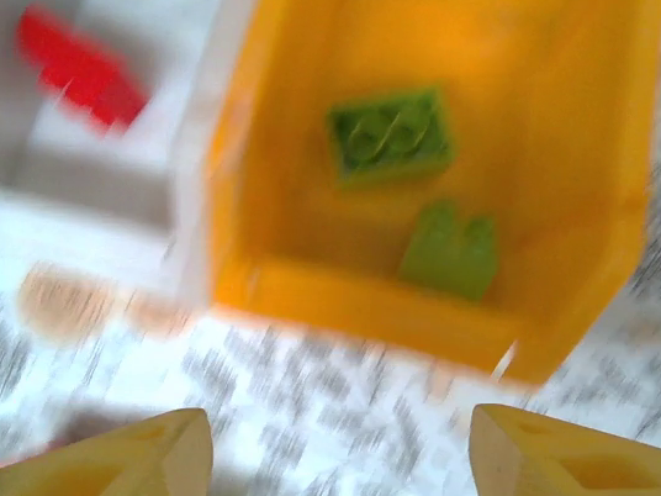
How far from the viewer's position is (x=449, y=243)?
0.572ft

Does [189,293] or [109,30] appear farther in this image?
[109,30]

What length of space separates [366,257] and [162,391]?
101 mm

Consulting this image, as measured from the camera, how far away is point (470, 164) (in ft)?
0.693

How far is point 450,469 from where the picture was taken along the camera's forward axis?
191mm

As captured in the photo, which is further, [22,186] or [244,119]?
[22,186]

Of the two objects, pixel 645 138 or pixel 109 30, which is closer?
pixel 645 138

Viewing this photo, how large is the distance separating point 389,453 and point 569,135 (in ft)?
0.456

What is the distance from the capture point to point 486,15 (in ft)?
0.732

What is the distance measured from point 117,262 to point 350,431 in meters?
0.110

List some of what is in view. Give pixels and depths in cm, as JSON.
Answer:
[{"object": "orange-yellow plastic bin", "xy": [591, 196], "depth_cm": 14.3}]

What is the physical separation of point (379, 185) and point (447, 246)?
4.9 centimetres

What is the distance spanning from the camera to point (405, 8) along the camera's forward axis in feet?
0.735

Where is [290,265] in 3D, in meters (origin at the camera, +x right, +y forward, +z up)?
(-0.013, 0.160, -0.006)

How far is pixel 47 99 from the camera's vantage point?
8.42 inches

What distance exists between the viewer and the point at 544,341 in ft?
0.501

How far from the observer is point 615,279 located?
13.2 centimetres

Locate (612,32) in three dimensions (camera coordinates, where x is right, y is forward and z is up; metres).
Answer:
(0.092, 0.154, 0.070)
